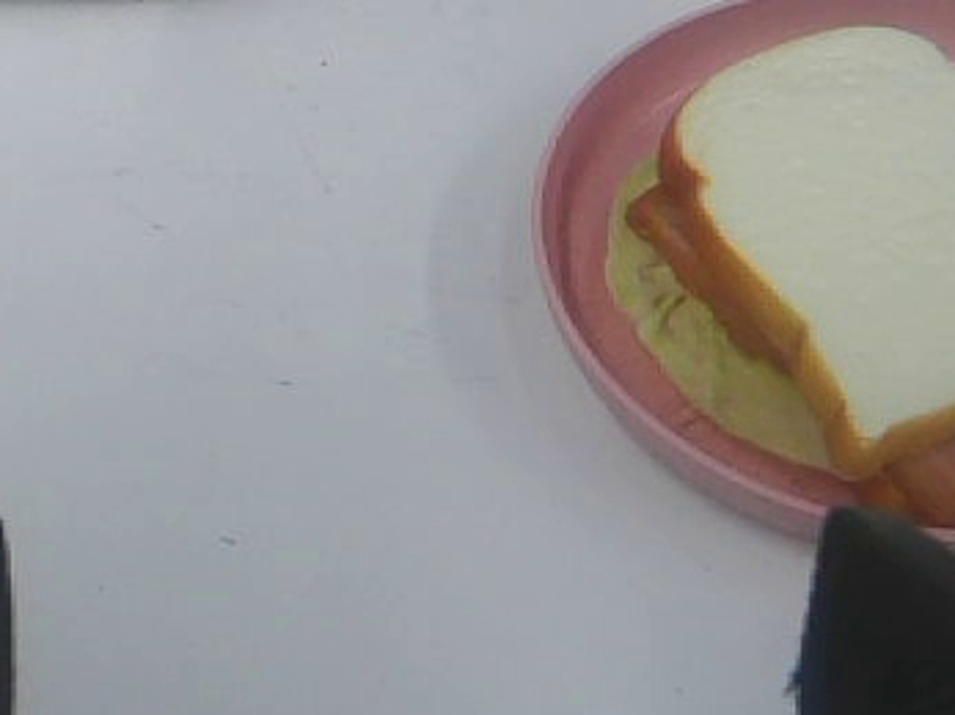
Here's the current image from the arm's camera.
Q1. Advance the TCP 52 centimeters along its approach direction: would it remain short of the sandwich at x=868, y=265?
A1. No.

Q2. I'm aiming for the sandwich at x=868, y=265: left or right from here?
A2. Right.

